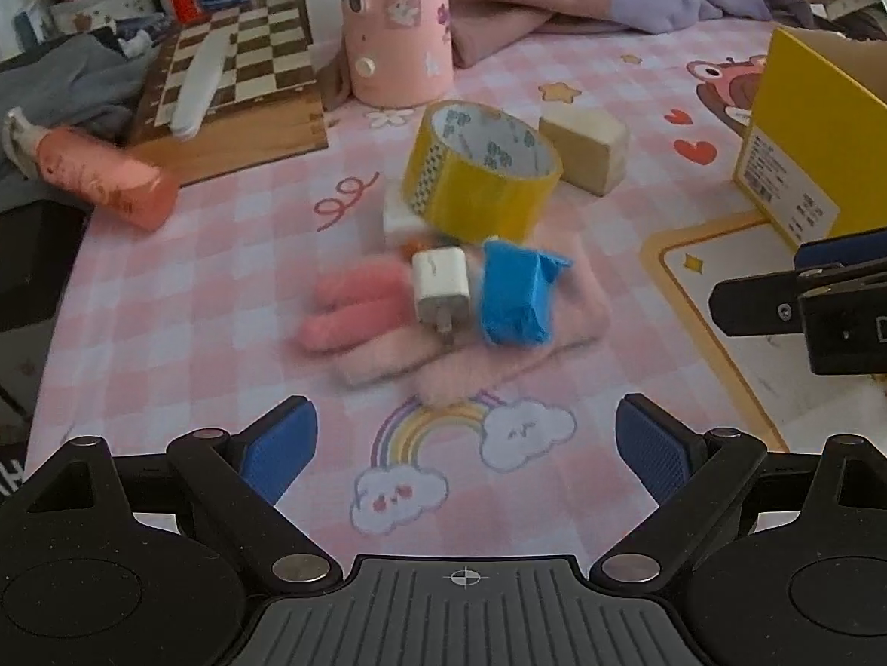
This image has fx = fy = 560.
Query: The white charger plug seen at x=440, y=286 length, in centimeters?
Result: ~4.5 centimetres.
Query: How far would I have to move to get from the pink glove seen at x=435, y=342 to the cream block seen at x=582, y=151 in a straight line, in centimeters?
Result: ~15.8 centimetres.
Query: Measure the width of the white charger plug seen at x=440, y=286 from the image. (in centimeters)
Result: ~2.7 centimetres.
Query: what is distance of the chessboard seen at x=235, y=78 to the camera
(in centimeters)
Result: ~39.3 centimetres.
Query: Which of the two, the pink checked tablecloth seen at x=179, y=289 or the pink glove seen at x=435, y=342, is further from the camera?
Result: The pink checked tablecloth.
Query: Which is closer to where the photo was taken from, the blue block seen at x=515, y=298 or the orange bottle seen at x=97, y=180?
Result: The blue block.
